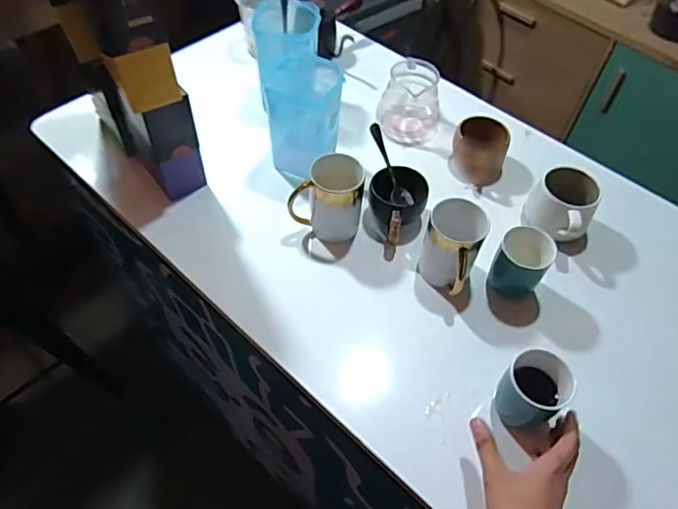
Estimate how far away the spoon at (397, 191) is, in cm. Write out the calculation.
Edge pixels: (371, 124), (409, 205)
Physical size across the view: about 12.5 cm
Size in pixels = sqrt((409 - 371)^2 + (205 - 124)^2) = 89 px
Focal length: about 510 px
Depth = focal length * physical size / size in pixels = 510 * 12.5 / 89 = 71.6 cm
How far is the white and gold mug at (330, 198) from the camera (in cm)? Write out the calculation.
Edge pixels: (332, 153), (332, 243)
Physical size across the view: about 12.1 cm
Size in pixels = 243 - 153 = 90 px
Depth = focal length * physical size / size in pixels = 510 * 12.1 / 90 = 68.6 cm
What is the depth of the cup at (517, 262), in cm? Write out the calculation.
Edge pixels: (537, 228), (504, 298)
Physical size across the view: about 9.8 cm
Size in pixels = sqrt((537 - 504)^2 + (298 - 228)^2) = 77 px
Depth = focal length * physical size / size in pixels = 510 * 9.8 / 77 = 64.9 cm
